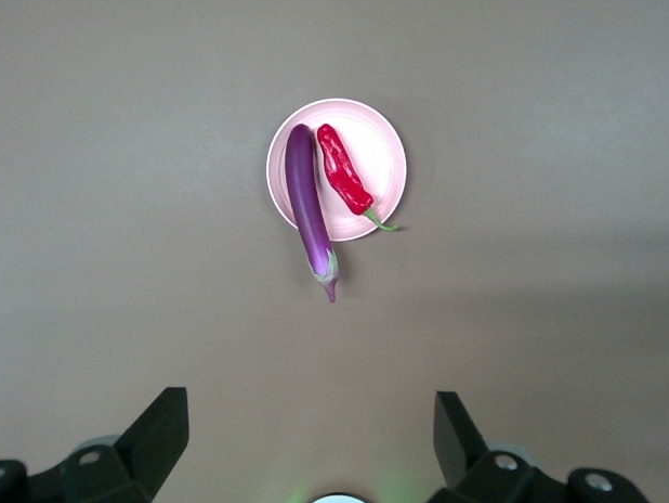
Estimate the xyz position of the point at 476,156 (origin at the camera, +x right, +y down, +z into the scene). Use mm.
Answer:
(204, -136, 600)

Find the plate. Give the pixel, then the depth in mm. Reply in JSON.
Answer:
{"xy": [377, 155], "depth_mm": 603}

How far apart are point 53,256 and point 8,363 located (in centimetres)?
21.2

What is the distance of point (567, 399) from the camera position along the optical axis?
64.1 cm

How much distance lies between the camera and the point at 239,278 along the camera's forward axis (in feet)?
2.15

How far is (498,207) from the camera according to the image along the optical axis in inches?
23.95

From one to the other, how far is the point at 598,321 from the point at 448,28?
478 mm

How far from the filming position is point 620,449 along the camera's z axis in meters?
0.64

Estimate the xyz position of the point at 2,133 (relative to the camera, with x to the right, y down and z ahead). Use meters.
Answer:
(-0.510, -0.181, 0.647)

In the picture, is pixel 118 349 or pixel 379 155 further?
pixel 118 349

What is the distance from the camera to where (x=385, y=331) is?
0.65 metres

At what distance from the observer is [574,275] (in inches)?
24.15

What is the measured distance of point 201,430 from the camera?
69.9 centimetres

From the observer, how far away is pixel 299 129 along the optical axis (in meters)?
0.59

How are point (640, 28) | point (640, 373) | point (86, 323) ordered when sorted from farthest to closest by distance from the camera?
point (86, 323) > point (640, 373) > point (640, 28)

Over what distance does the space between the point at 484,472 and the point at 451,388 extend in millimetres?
595

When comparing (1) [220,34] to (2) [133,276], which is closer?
(1) [220,34]

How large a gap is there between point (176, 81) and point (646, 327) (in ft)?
2.58
